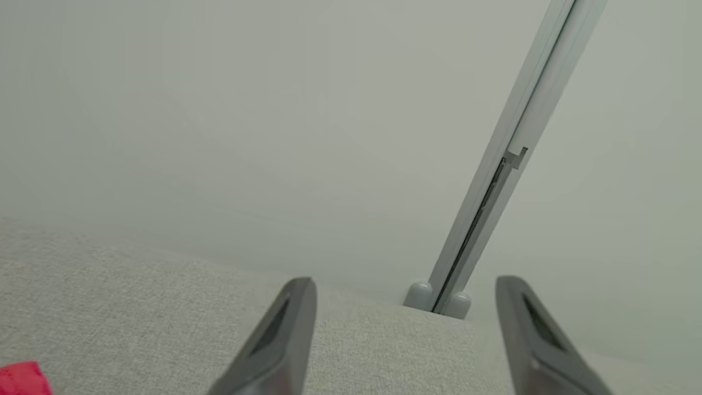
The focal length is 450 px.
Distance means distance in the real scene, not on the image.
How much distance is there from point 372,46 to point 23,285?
46.8 centimetres

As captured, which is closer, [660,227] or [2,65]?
[2,65]

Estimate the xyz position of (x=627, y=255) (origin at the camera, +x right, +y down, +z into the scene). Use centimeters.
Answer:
(47.5, 9.5, 72.0)

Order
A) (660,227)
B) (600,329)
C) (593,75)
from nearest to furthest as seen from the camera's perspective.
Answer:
1. (593,75)
2. (660,227)
3. (600,329)

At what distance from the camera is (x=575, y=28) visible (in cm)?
60.9

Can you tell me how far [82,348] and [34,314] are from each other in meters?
0.04

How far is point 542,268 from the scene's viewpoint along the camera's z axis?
0.73 m

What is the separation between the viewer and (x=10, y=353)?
0.796ft

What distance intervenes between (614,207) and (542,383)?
2.416 feet

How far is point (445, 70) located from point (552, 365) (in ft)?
1.97

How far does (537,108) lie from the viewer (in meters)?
0.65

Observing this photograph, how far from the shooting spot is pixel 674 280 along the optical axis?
0.73 metres

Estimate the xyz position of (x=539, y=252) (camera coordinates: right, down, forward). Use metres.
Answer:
(0.313, 0.090, 0.722)

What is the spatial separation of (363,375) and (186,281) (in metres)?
0.15

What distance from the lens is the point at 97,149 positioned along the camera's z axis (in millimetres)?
673

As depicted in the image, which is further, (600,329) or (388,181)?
(600,329)

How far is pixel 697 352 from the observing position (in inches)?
30.99

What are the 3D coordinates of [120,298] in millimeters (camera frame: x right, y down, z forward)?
(-150, 67, 312)

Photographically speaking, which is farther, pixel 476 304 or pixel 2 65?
pixel 476 304

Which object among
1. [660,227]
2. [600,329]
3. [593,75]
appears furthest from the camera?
[600,329]

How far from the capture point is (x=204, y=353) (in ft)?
0.91

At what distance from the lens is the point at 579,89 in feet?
2.08

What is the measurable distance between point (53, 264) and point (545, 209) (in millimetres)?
628
